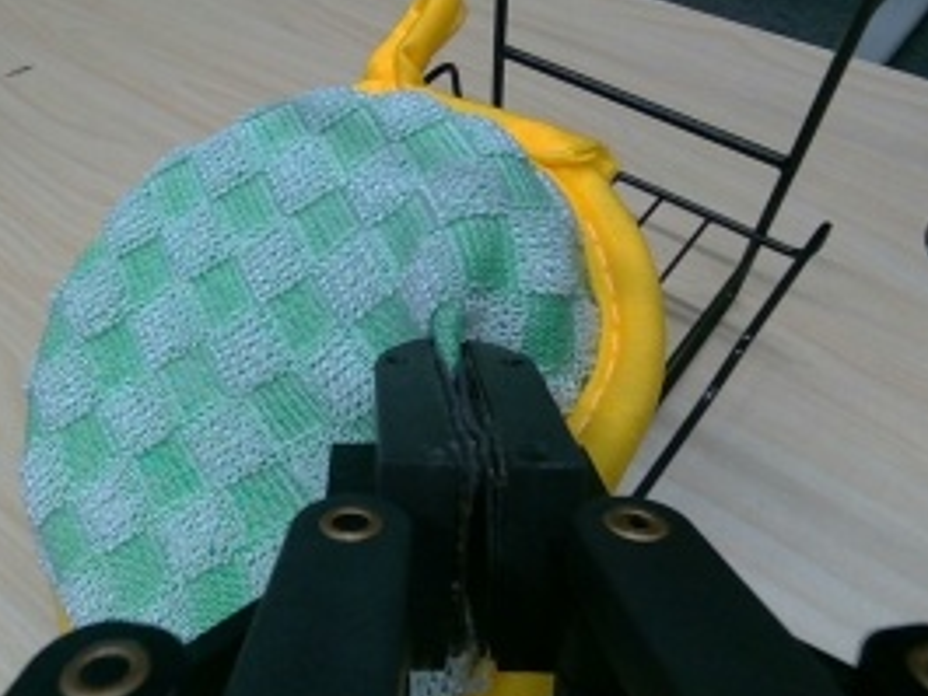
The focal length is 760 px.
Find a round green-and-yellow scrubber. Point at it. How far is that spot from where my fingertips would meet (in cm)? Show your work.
Where the fingertips would meet: pixel (440, 400), depth ≈ 11.2 cm
Round green-and-yellow scrubber: pixel (390, 215), depth ≈ 12.5 cm
Forward = object depth - fingertip depth = 12.5 - 11.2 = 1.3 cm
Right of the fingertips ≈ -0.7 cm
Down from the fingertips ≈ -3.0 cm
Distance = sqrt(forward^2 + right^2 + down^2) = sqrt(1.3^2 + (-0.7)^2 + (-3.0)^2) = 3.3 cm
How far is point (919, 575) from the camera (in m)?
0.22
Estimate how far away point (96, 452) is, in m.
0.14
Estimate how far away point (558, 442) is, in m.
0.08
